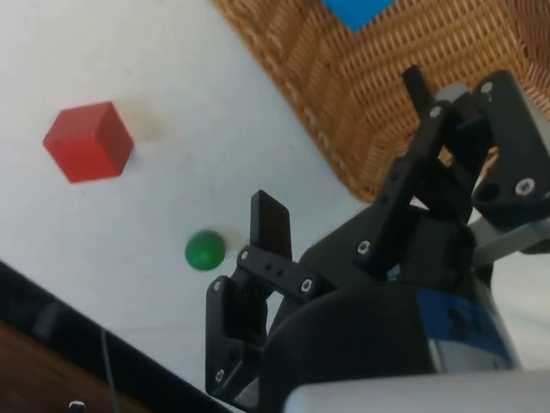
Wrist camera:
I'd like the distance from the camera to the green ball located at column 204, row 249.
about 22.0 inches
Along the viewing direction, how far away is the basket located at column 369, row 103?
about 17.0 inches
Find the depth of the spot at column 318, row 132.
about 15.6 inches
